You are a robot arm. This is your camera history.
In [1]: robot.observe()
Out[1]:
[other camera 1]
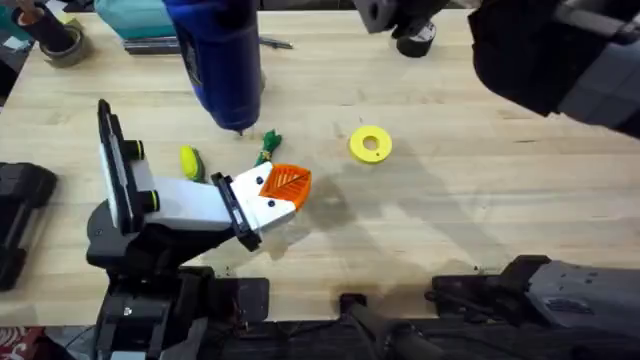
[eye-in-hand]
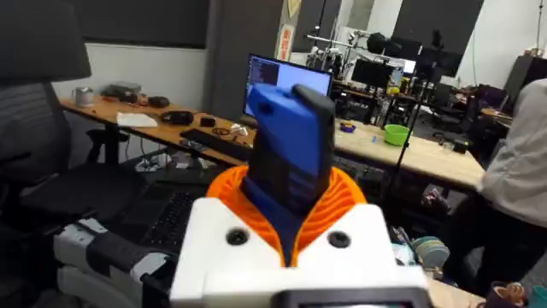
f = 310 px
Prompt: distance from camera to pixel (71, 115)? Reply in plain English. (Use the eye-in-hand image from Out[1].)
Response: It's roughly 223 cm from the lens.

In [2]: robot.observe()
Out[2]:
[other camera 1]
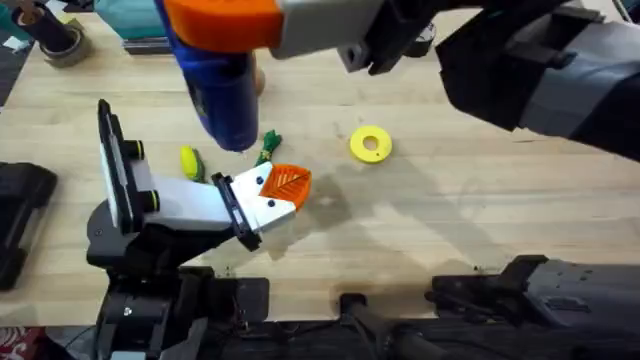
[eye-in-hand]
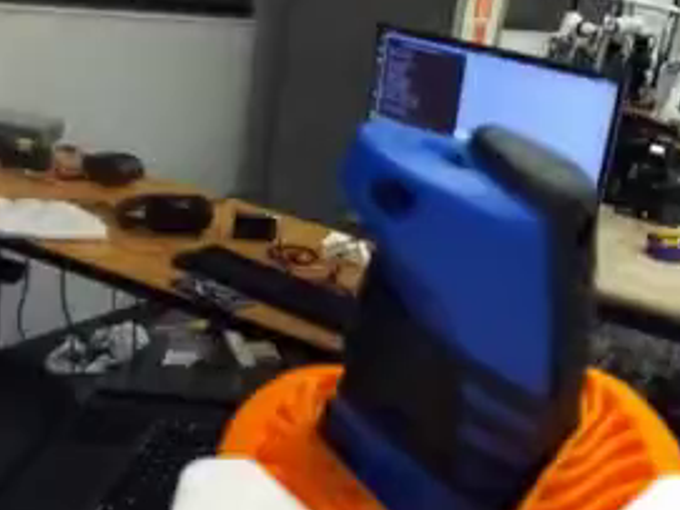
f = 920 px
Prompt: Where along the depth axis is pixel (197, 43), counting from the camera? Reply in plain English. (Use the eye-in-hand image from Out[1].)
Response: Roughly 317 cm.

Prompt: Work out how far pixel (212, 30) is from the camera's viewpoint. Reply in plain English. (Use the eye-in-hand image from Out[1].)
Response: Depth: 326 cm.

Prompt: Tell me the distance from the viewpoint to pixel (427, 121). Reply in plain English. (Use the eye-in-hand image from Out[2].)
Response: That's 169 cm.

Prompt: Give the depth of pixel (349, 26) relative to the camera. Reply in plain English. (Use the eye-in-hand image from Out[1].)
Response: It's about 646 cm away.

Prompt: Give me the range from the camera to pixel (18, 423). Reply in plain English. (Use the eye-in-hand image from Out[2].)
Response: Approximately 178 cm.

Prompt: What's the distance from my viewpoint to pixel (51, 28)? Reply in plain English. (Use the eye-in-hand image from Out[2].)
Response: Close to 272 cm.

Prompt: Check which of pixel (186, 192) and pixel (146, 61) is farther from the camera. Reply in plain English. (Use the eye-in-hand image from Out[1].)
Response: Pixel (146, 61) is farther.

